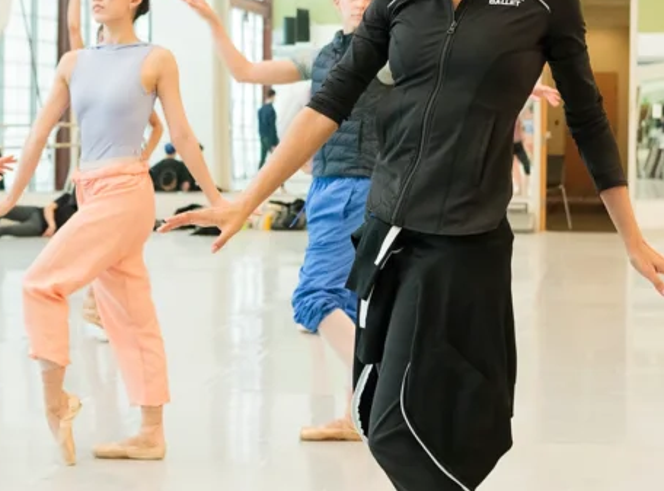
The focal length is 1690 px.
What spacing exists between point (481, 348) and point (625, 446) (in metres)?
2.93

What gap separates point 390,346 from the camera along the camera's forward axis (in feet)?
11.3

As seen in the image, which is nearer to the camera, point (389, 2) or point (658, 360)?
point (389, 2)

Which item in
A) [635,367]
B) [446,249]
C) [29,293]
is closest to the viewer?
[446,249]

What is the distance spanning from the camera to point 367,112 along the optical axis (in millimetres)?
5972

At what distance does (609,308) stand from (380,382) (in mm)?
7714

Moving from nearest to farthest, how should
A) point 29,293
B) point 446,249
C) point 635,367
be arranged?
1. point 446,249
2. point 29,293
3. point 635,367

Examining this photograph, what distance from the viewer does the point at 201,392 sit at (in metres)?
7.39

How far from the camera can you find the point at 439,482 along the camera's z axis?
3411 millimetres

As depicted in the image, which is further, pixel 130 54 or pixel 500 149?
pixel 130 54

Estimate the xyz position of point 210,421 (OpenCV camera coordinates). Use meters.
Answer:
(-0.48, 0.69, 6.66)

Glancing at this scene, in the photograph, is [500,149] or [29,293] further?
[29,293]

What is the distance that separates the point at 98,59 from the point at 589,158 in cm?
266

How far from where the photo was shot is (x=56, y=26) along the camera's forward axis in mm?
20420

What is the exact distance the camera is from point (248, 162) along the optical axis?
67.9 feet

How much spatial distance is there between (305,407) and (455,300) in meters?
3.65

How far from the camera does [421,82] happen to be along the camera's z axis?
11.3ft

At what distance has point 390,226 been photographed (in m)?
3.44

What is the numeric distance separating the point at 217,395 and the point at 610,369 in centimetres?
201

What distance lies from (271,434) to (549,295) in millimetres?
5841

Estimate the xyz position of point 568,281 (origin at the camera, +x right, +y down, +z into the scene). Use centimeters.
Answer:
(181, 28, 1303)

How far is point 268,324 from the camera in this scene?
32.3 feet

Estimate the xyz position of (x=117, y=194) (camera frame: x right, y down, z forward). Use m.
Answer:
(-0.74, -0.18, 5.81)
